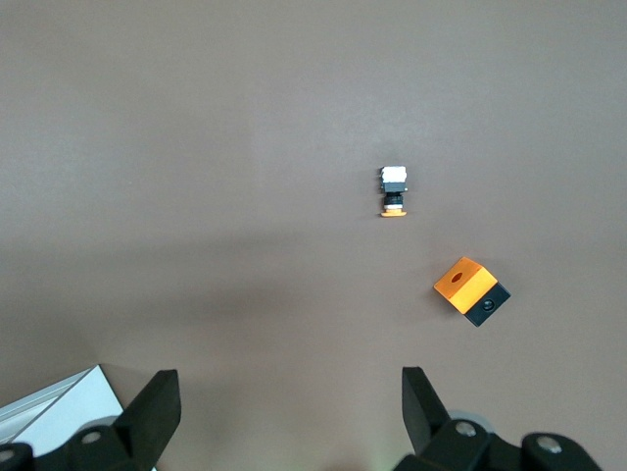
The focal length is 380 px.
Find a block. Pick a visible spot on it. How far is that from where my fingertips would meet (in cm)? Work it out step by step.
Where the fingertips would meet: at (291, 375), depth ≈ 16.4 cm
Block: at (468, 287), depth ≈ 55.7 cm
Forward = object depth - fingertip depth = 55.7 - 16.4 = 39.3 cm
Right of the fingertips ≈ 23.6 cm
Down from the fingertips ≈ 1.4 cm
Distance = √(forward² + right² + down²) = √(39.3² + 23.6² + 1.4²) = 45.9 cm
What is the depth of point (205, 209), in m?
0.605
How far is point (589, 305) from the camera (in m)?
0.641
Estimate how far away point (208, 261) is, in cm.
61.9
